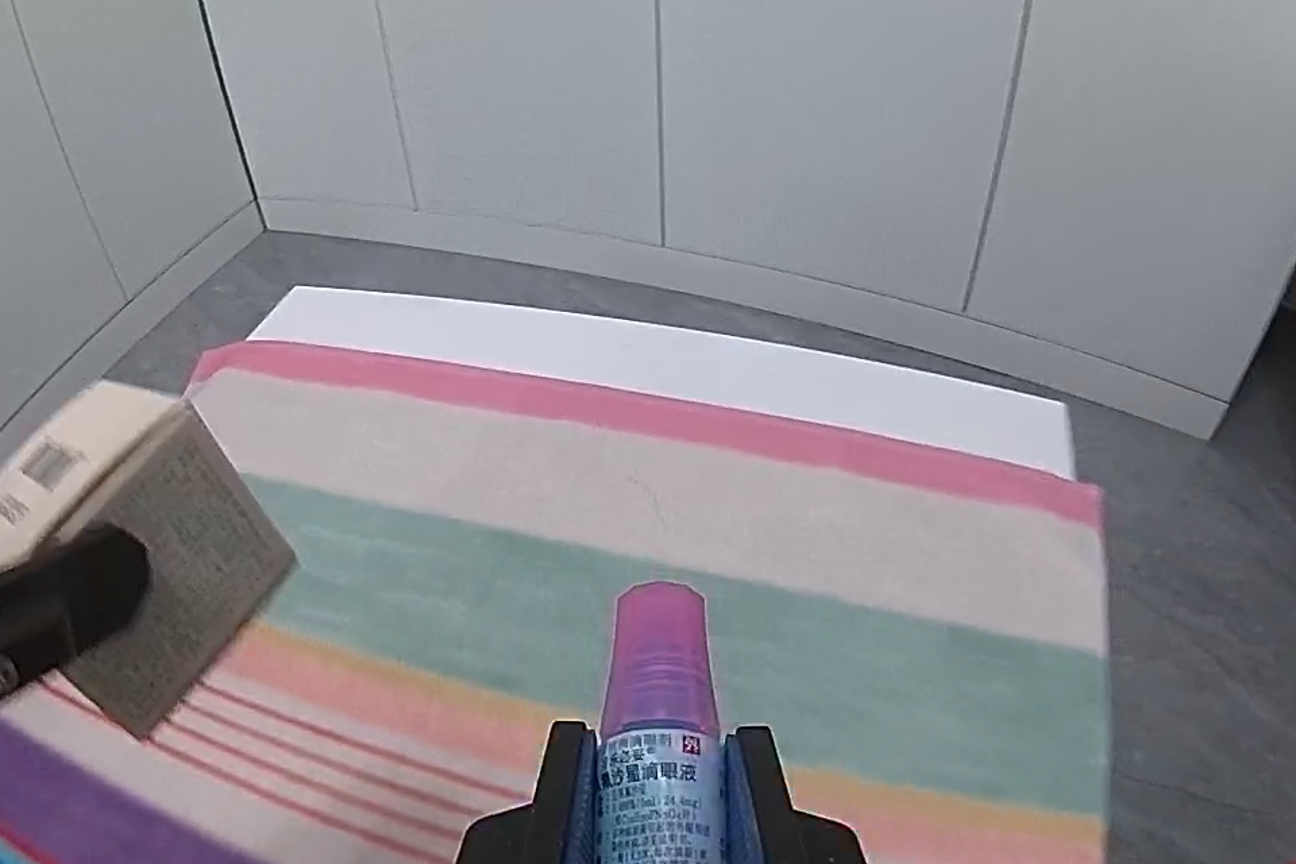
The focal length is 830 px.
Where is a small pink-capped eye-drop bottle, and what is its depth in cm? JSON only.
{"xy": [662, 809], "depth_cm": 10.2}
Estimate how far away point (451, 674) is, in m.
0.36
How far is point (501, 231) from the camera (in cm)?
132.6
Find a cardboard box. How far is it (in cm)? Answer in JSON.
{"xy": [122, 456], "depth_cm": 12.0}
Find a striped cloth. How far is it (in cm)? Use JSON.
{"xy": [902, 602], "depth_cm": 37.5}
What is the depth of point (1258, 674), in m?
0.82
